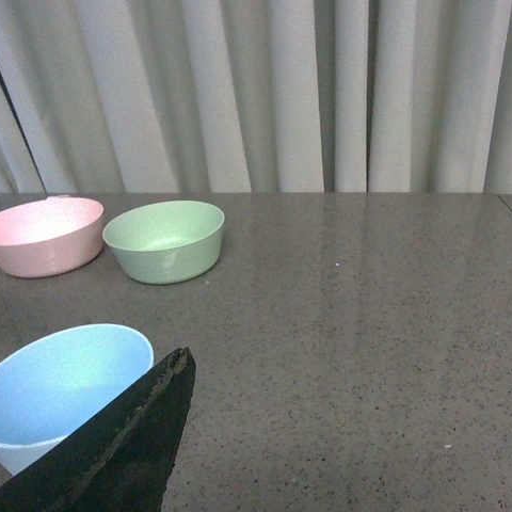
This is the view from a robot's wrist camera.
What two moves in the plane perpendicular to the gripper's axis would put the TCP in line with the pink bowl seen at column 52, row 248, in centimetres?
26.7 centimetres left, 12.4 centimetres down
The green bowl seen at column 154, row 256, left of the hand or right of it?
Left
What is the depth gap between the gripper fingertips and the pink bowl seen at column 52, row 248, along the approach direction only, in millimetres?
Around 283 millimetres
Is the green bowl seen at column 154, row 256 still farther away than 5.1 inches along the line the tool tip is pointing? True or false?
True
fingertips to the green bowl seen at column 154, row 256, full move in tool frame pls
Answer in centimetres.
15.9 centimetres left, 11.9 centimetres down, 25.9 centimetres forward
